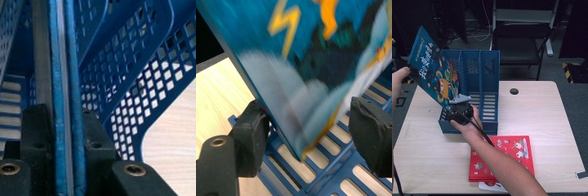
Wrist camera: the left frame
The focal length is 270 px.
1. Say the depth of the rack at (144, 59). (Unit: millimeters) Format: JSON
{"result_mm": 353}
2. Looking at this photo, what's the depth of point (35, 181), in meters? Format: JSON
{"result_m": 0.081}
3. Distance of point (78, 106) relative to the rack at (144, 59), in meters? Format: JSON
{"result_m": 0.276}
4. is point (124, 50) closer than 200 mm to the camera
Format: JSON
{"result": false}
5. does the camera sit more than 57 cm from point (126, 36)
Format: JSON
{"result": false}
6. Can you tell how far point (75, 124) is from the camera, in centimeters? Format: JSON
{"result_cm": 8.6}
